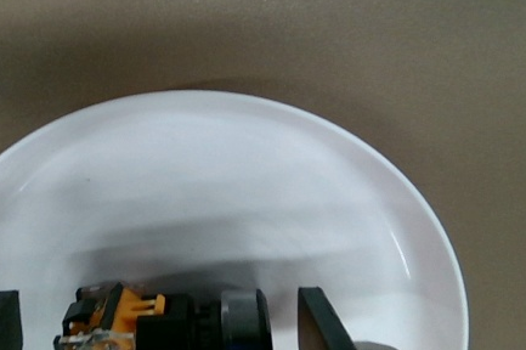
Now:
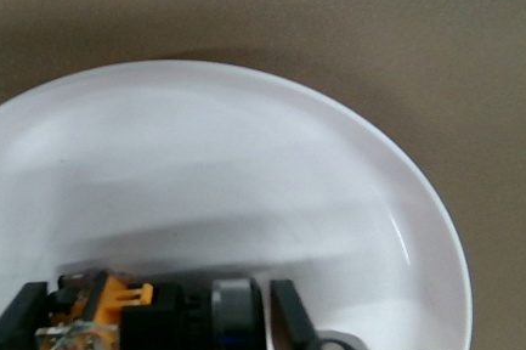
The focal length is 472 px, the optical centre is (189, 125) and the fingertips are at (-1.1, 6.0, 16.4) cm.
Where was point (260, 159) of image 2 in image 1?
[267, 177]
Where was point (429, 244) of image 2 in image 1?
[427, 259]
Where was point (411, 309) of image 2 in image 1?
[409, 300]
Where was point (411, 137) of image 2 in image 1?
[410, 161]
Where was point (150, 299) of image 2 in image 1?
[163, 309]
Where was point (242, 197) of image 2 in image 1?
[248, 211]
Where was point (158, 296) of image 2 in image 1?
[171, 307]
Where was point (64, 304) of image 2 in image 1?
[83, 314]
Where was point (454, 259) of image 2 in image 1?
[451, 269]
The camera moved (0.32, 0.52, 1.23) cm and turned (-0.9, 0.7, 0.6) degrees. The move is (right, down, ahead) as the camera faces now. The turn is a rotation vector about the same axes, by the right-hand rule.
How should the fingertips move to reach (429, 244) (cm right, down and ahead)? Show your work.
Match in image 1: (427, 259)
Lens distortion: small, but the shift is too small to rely on once the turn is undone
Estimated depth ≈ 15.0 cm
Right of the camera = (x − centre x) × depth / focal length = (429 − 189) × 15.0 / 472 = 7.6 cm
Down from the camera = (y − centre y) × depth / focal length = (244 − 125) × 15.0 / 472 = 3.8 cm
From the fingertips = (right, down, depth) − fingertips = (7.6, 3.8, 15.0) − (-1.1, 6.0, 16.4) = (8.7, -2.2, -1.4) cm
Would the fingertips close on that exact spot? no
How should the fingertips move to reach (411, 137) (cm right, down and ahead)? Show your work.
Match in image 1: (410, 161)
Lens distortion: small
Without the rotation = (410, 161) rotated by (0.9, -0.7, -0.6) degrees = (403, 151)
Shift in y = 151 − 137 = 14 px
Pixels from centre = 151 − 125 = 26 px
Depth = (focal length × move down − pixels from centre × move ahead) / shift = (472 × 0.52 − 26 × 1.23) / 14 = (245.44 − 31.98) / 14 = 213.46 / 14 = 15.2 cm
Right of the camera = (x − centre x) × depth / focal length = (411 − 189) × 15.2 / 472 = 7.1 cm
Down from the camera = (y − centre y) × depth / focal length = (137 − 125) × 15.2 / 472 = 0.4 cm
From the fingertips = (right, down, depth) − fingertips = (7.1, 0.4, 15.2) − (-1.1, 6.0, 16.4) = (8.2, -5.6, -1.2) cm
Would the fingertips close on that exact spot? no
